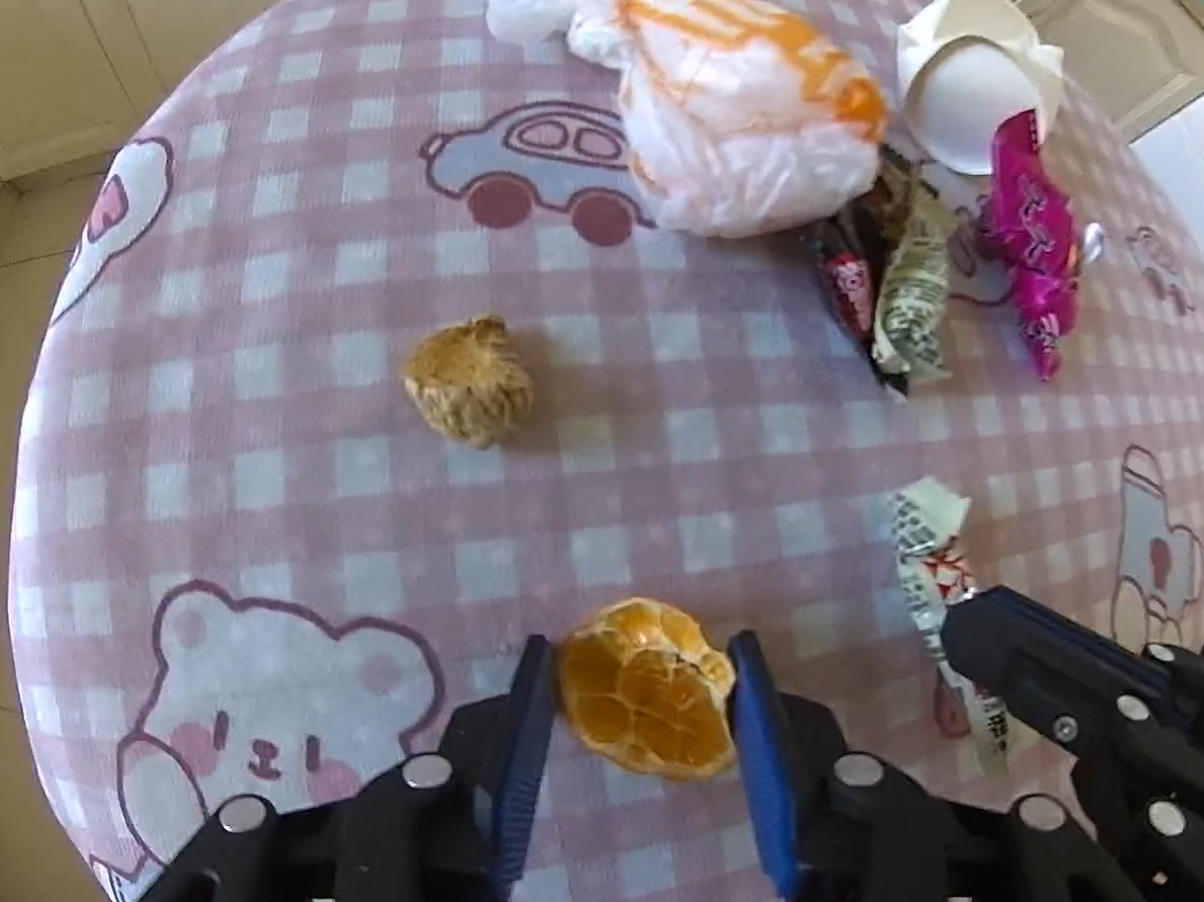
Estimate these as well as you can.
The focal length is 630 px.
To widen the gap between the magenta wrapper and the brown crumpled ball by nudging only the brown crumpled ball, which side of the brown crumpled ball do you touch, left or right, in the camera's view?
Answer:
right
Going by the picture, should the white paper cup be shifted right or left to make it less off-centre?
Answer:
left
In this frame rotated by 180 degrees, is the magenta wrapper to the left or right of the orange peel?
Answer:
left
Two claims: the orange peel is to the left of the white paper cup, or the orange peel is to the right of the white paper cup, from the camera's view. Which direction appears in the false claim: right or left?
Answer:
right
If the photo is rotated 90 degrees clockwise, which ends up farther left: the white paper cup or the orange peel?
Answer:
the orange peel
